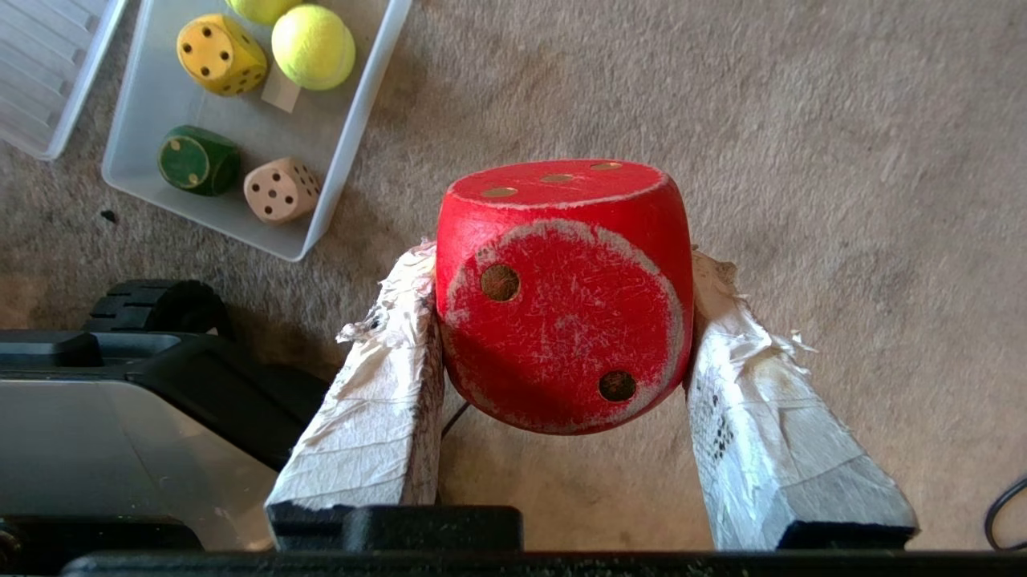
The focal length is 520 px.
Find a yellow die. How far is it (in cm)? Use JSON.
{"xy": [222, 58], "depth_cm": 43.8}
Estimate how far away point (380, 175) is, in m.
0.515
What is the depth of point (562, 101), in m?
0.495
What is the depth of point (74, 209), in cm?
52.7
